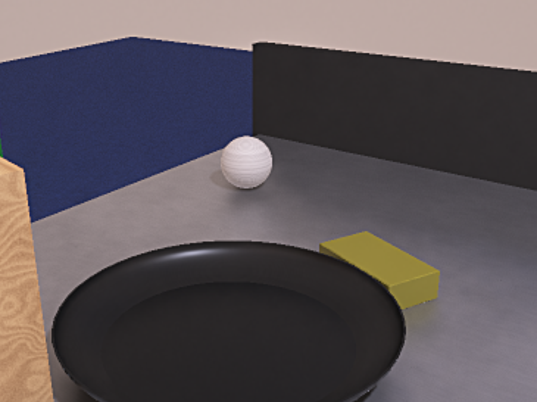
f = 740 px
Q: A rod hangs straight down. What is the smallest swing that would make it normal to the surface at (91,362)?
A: 24°
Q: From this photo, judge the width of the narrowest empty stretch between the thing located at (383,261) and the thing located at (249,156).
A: 17.9 centimetres
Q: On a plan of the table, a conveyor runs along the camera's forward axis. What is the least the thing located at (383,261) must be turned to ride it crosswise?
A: 58°
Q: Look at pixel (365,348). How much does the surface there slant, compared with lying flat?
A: 24°
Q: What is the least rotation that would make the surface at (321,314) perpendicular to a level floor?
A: 90°
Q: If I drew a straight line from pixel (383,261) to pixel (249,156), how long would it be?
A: 24.1 centimetres
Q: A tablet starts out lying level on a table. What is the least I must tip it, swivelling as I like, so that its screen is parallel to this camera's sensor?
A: 68°
